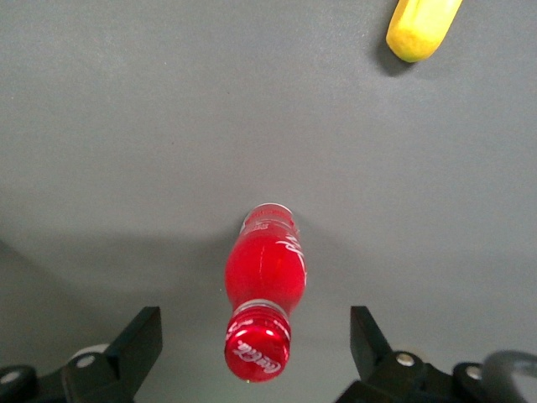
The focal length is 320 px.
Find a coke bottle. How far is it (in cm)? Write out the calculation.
Location: (265, 268)
Opposite edges: (227, 292), (302, 293)
Apparent span = sqrt((302 - 227)^2 + (293 - 292)^2) = 75 px
True span: about 4.2 cm
Distance from the camera = focal length * true span / apparent span = 320 * 4.2 / 75 = 17.9 cm
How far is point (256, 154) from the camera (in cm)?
29.9
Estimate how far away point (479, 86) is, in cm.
29.1
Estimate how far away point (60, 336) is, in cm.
33.1
